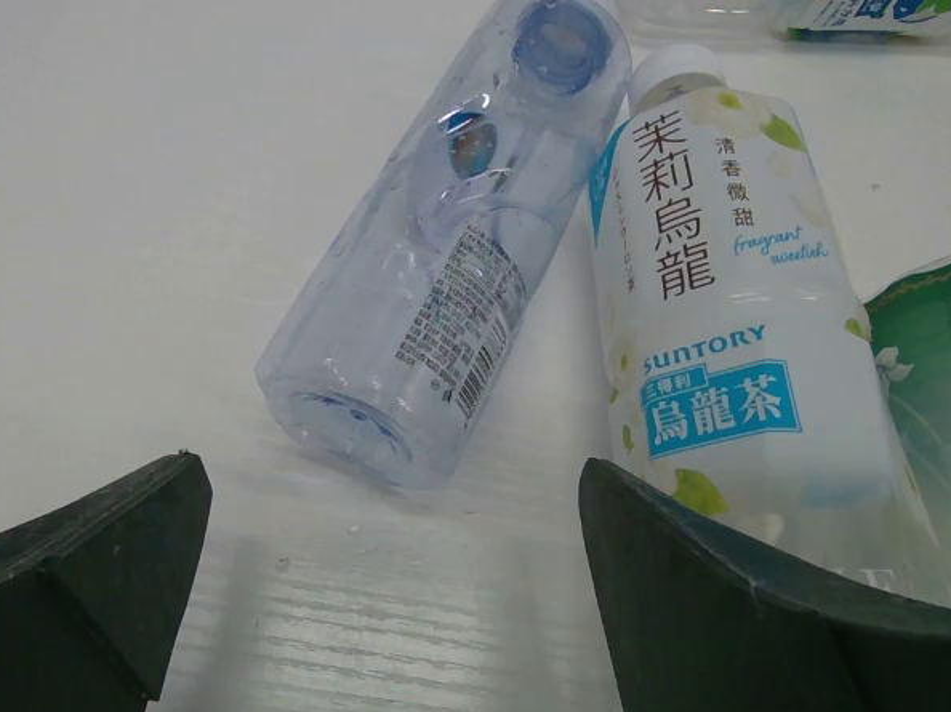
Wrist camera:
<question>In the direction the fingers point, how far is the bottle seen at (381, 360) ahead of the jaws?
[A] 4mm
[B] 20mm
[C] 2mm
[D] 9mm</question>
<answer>B</answer>
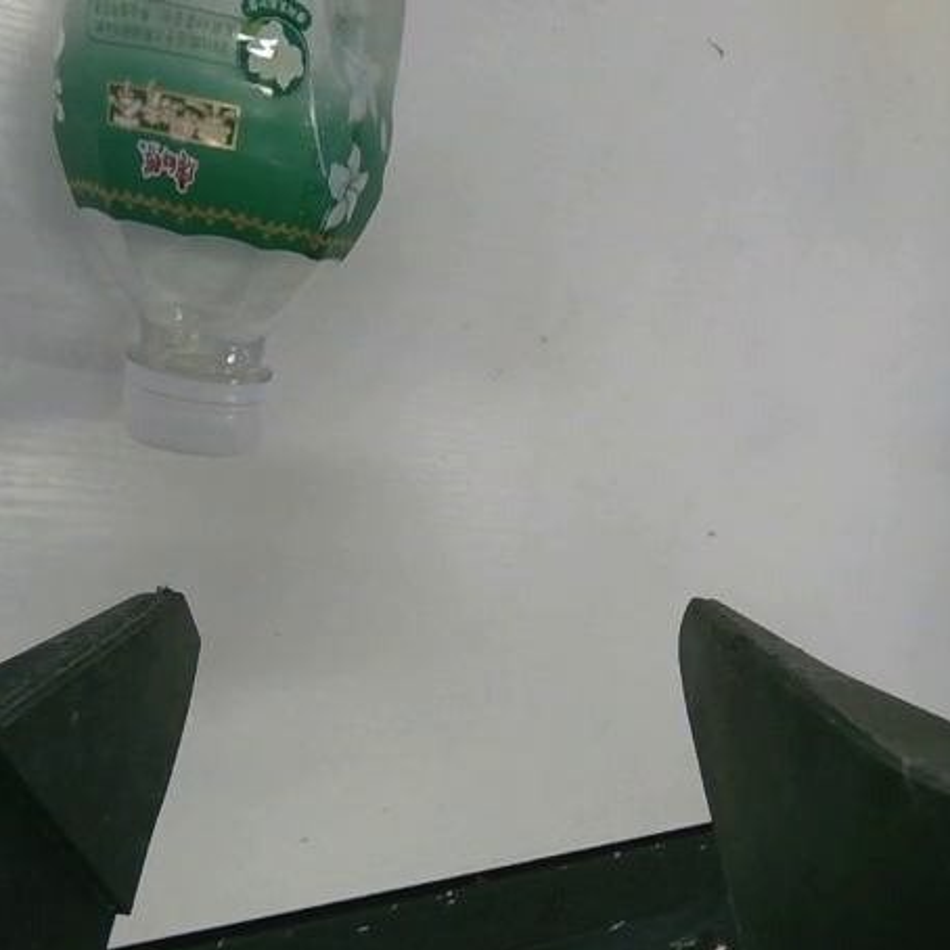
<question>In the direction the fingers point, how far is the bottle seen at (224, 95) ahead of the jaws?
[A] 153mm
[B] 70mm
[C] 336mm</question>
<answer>B</answer>
